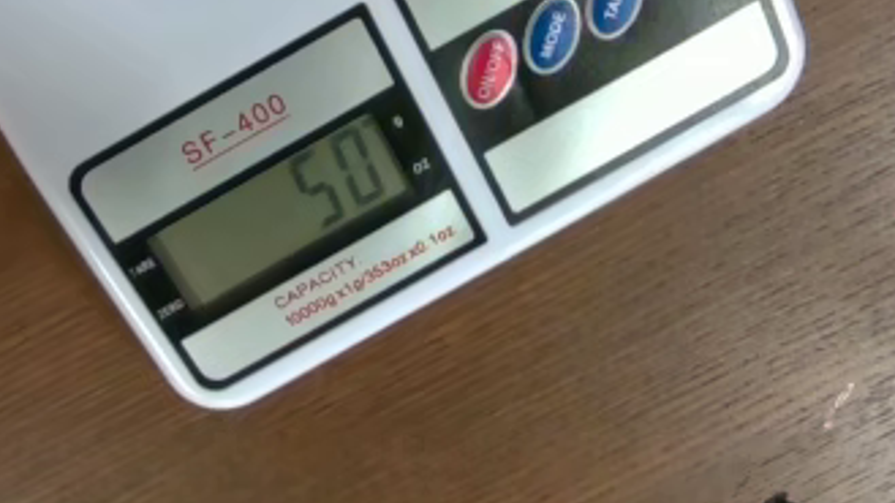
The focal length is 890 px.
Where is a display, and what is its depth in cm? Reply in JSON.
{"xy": [316, 191], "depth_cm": 18.0}
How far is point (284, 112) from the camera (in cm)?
17.5
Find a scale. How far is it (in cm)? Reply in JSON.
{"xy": [357, 23], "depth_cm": 17.2}
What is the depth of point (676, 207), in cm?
20.4
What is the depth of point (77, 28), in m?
0.166
